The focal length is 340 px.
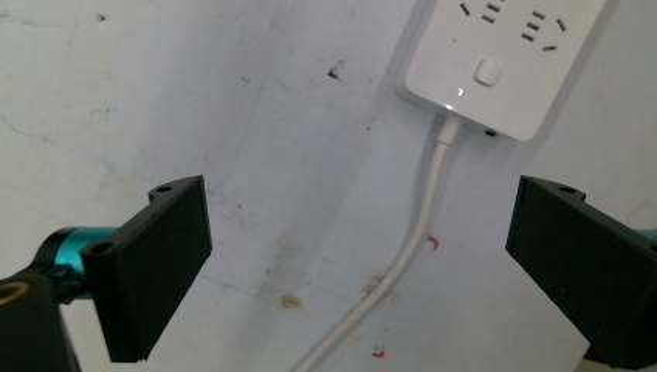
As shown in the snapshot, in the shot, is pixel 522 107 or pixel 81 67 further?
pixel 81 67

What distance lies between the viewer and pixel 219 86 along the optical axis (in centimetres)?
22.4

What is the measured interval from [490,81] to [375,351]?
20.5cm

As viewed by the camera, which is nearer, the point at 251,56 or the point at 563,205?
the point at 563,205

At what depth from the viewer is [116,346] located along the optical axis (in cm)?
6.7

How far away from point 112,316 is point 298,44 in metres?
0.20

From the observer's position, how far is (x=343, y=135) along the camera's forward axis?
0.23m

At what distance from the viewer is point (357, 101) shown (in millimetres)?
225

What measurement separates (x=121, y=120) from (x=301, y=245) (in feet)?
0.50

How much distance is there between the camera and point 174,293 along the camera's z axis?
0.08m

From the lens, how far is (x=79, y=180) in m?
0.24

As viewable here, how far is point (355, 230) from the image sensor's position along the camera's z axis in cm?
24.0

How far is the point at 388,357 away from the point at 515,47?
0.752 feet

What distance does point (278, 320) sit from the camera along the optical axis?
0.828ft

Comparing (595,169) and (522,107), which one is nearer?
(522,107)

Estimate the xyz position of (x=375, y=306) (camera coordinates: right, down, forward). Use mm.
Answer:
(35, 89, 250)

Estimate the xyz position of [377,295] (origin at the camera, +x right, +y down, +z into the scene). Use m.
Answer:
(0.035, 0.079, 0.244)

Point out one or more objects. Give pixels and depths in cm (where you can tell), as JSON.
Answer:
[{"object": "square button", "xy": [487, 72], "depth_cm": 19.1}, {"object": "white cord", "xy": [411, 248]}]
